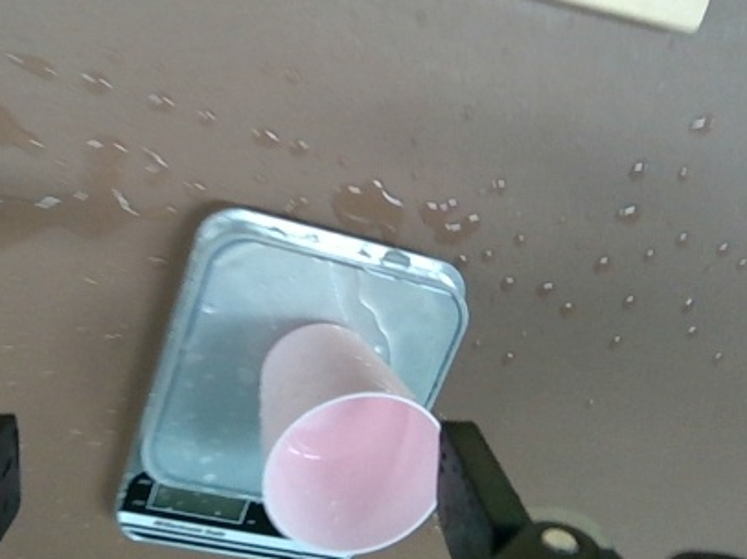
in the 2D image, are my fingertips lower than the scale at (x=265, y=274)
Yes
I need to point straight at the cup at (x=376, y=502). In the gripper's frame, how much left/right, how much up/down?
Right: 5.3 cm, then down: 8.1 cm
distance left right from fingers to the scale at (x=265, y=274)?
Right: 0.6 cm
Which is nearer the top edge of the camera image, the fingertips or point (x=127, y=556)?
The fingertips
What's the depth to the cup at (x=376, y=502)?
29.9 cm
